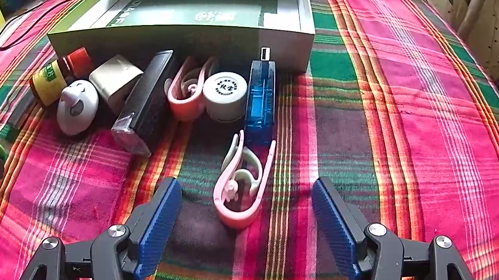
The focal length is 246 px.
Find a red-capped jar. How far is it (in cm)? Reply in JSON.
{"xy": [54, 75], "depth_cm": 14.4}
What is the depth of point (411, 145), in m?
0.136
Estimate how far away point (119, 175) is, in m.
0.128
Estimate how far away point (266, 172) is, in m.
0.111
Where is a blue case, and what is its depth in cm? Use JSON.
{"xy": [260, 99], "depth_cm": 13.5}
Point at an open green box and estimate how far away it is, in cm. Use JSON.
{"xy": [182, 36], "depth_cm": 16.4}
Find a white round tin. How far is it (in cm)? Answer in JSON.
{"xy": [225, 96], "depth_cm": 14.0}
